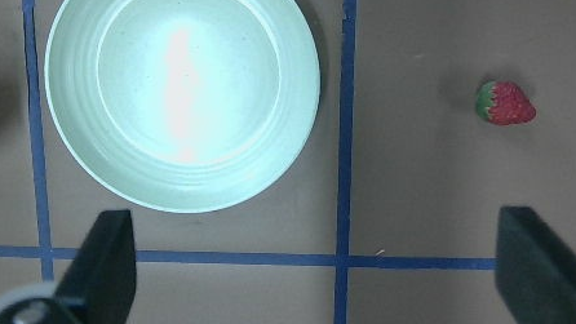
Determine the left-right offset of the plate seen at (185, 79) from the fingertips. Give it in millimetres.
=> Left 81 mm
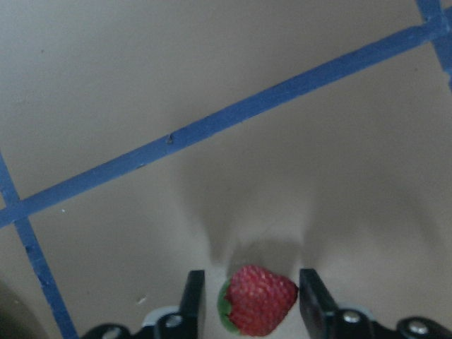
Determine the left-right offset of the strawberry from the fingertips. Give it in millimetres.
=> Right 2 mm
